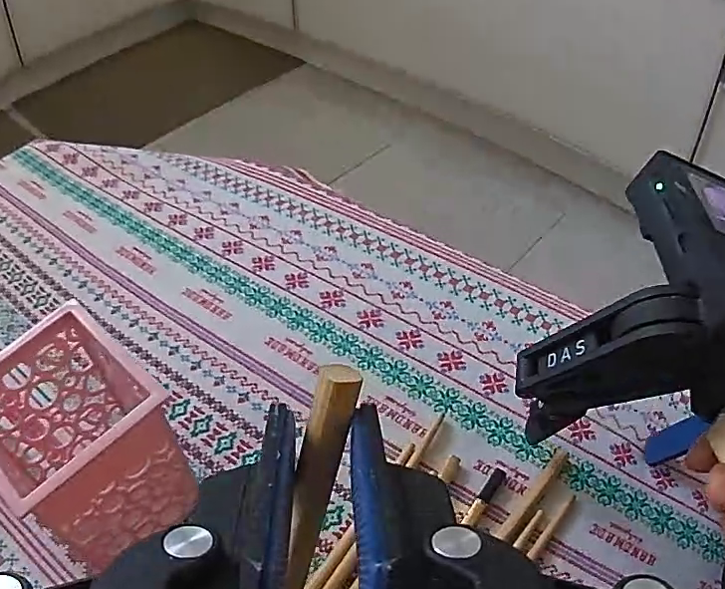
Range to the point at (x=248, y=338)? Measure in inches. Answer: 14.6 inches.
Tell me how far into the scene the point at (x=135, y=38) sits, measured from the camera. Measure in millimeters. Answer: 1240 millimeters.
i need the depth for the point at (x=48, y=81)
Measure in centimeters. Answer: 113.0 centimeters.
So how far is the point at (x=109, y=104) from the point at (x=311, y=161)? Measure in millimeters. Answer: 464 millimeters.
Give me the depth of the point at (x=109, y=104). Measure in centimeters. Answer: 108.1 centimeters.
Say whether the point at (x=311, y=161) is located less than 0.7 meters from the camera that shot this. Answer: Nope.
